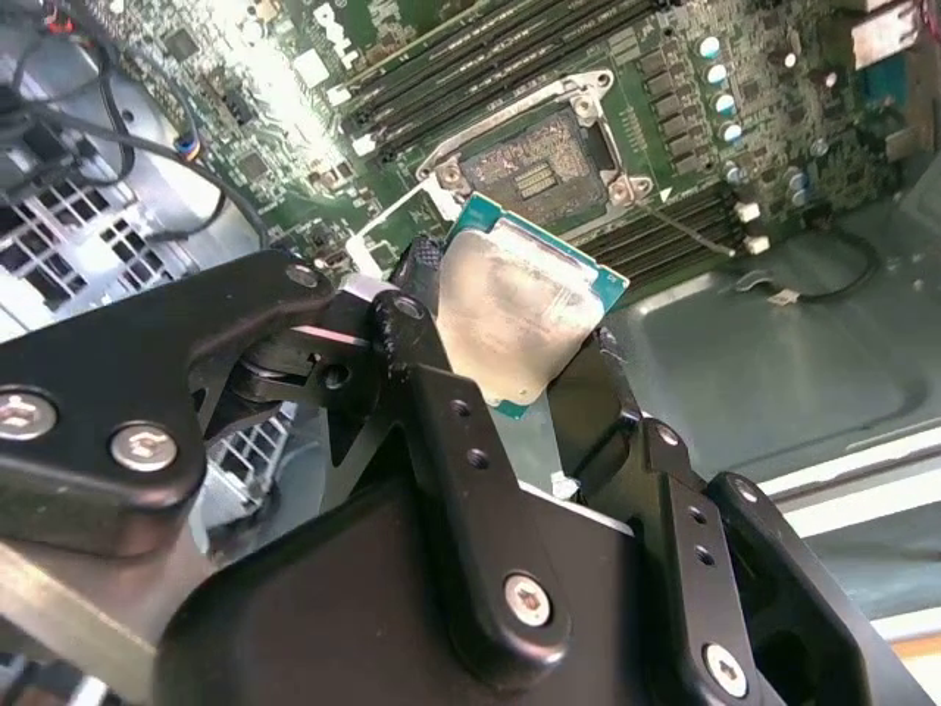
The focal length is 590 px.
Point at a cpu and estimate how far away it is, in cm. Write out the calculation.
Location: (515, 312)
Opposite edges: (440, 271), (575, 352)
Span in the image = sqrt((575 - 440)^2 + (352 - 271)^2) = 157 px
Actual span ≈ 4.0 cm
Depth = focal length * actual span / span in the image = 590 * 4.0 / 157 = 15.0 cm
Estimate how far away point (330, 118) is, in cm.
27.7
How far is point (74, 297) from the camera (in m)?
0.267
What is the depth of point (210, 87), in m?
0.269
